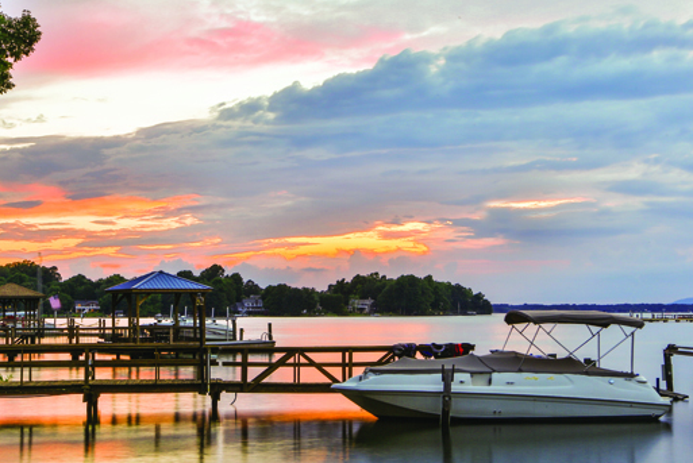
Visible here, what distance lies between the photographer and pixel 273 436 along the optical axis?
743 inches

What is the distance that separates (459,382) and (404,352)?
202 centimetres

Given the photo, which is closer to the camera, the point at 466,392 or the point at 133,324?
the point at 466,392

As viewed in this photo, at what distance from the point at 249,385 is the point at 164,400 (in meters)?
6.75

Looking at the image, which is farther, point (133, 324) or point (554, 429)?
point (133, 324)

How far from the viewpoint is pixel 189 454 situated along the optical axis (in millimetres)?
16543

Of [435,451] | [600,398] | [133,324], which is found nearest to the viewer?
[435,451]

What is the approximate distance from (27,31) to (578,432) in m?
26.0

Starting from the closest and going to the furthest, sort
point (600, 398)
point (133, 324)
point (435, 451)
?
point (435, 451)
point (600, 398)
point (133, 324)

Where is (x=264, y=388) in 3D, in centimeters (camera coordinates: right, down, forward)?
(-217, 413, 2038)

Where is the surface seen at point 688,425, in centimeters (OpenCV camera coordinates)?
(976, 557, 2259)

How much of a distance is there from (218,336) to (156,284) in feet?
74.5

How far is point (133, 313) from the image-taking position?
41.4m

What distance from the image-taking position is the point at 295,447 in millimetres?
17501

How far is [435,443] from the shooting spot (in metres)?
18.1

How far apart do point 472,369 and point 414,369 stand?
149 centimetres

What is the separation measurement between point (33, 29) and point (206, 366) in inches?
734

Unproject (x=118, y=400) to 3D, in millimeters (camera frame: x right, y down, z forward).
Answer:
(-7689, 5685, 25802)

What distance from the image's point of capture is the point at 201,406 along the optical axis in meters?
24.0

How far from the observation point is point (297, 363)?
69.6ft

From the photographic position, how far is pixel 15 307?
49.7 m

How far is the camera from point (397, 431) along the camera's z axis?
63.7 feet
